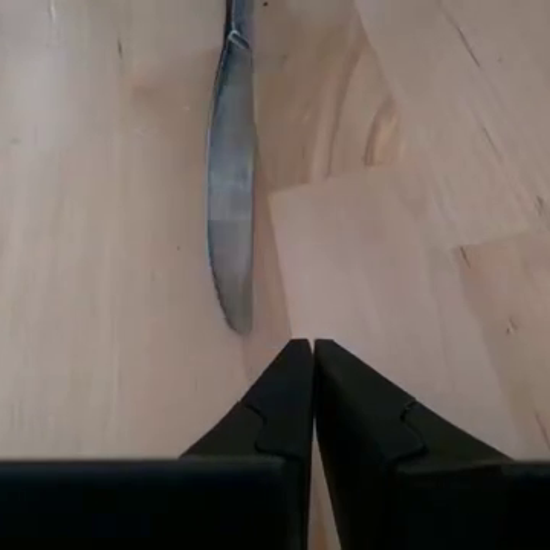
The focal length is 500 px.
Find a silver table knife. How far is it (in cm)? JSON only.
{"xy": [234, 121], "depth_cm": 17.9}
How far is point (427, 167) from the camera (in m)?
0.151
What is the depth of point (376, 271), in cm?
13.8
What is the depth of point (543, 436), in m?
0.110
